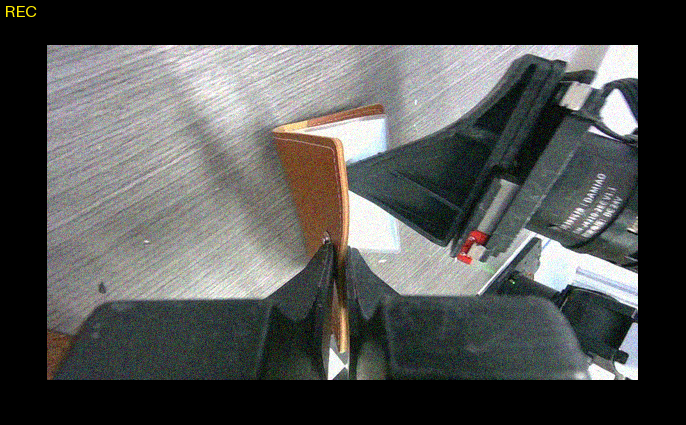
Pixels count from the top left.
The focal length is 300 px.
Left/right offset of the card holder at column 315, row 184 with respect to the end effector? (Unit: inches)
left: 0.4 inches
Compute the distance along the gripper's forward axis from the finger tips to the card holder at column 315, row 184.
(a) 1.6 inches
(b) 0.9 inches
b
